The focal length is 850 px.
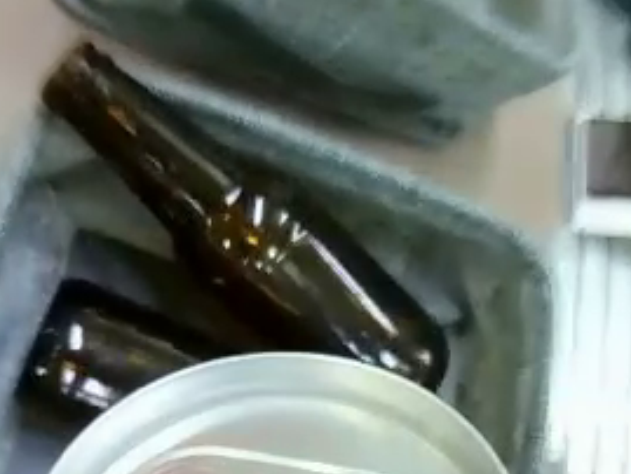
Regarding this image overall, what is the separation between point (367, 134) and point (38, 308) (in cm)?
19.2

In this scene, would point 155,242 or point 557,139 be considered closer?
point 155,242

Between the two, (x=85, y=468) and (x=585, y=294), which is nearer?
(x=85, y=468)

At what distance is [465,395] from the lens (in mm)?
377

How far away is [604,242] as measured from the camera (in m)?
0.661

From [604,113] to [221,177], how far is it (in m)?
0.507

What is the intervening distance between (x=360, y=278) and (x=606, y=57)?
1.692 feet

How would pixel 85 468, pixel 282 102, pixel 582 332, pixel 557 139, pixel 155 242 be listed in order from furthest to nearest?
1. pixel 582 332
2. pixel 557 139
3. pixel 282 102
4. pixel 155 242
5. pixel 85 468

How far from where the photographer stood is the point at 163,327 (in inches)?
12.14

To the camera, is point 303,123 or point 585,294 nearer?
point 303,123

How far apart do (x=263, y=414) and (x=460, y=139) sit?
372 millimetres

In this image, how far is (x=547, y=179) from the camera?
0.476 meters

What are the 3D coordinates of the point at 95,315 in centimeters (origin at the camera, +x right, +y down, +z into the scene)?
(-7.7, 2.7, 29.2)

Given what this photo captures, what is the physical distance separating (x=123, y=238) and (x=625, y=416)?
17.04 inches

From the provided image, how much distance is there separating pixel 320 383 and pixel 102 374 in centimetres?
19.6

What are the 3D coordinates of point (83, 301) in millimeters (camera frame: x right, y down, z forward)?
(-83, 22, 295)

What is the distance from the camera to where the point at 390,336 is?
1.082 ft

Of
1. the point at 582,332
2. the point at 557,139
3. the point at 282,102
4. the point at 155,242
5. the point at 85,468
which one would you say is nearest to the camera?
the point at 85,468

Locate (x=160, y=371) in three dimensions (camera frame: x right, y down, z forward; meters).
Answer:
(-0.054, 0.047, 0.292)

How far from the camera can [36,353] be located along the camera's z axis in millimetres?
282

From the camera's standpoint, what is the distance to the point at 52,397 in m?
0.279

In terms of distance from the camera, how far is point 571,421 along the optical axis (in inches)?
23.36

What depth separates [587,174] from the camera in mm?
657
